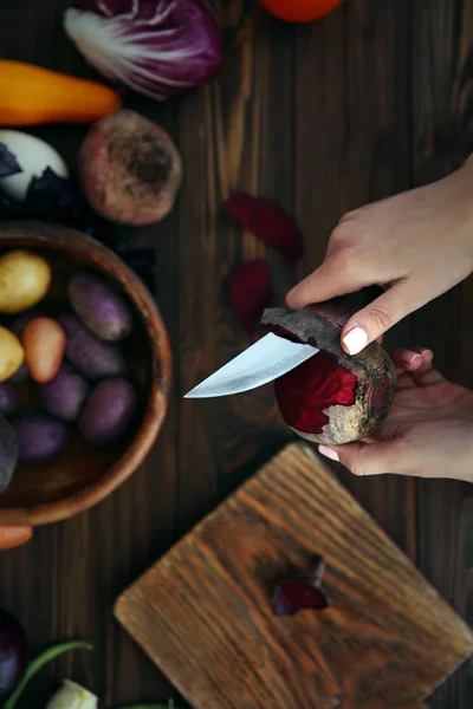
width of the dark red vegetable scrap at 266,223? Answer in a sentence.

It measures about 3.2cm.

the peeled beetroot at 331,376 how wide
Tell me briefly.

Around 7.9cm across.

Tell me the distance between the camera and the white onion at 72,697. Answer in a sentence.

It's about 84.8cm away.

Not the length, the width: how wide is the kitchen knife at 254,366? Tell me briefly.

About 2.6cm across.

